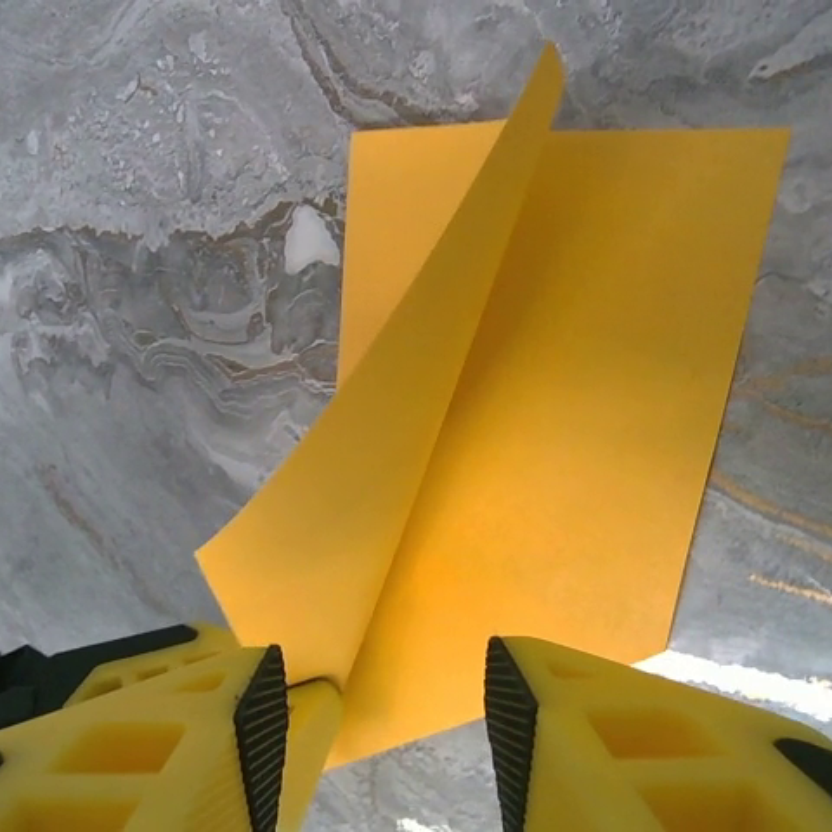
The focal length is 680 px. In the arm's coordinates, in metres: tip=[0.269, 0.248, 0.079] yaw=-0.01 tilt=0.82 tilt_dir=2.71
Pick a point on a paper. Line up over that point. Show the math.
Paper: at (500, 472)
Going straight down, the gripper lands at: (596, 557)
Error right in the image ≈ -0.021 m
Error up in the image ≈ 0.015 m
Image right, in the arm's axes = (cos(yaw), sin(yaw)) = (cos(-0.01), sin(-0.01)) = (1.000, -0.010)
Image up, in the arm's axes = (-sin(yaw), cos(yaw)) = (0.010, 1.000)
Move = error right × image right + error up × image up = -0.021 × (1.000, -0.010) + 0.015 × (0.010, 1.000) = (-0.021, 0.015) m
Goal = tip + move = (0.269, 0.248) + (-0.021, 0.015) = (0.248, 0.263) m
Length of the move = √((-0.021)² + 0.015²) = 0.026 m
Already lined up (within 0.02 m)? 0.026 ≥ 0.02, so no
